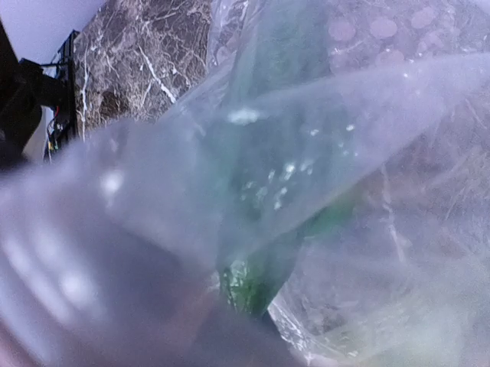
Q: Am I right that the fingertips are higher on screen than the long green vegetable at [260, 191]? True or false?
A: False.
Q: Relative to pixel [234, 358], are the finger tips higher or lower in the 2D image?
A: The finger tips are higher in the 2D image.
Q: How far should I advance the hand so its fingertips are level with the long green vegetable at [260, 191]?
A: It's 14.1 centimeters.
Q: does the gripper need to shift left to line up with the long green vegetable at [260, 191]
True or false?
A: False
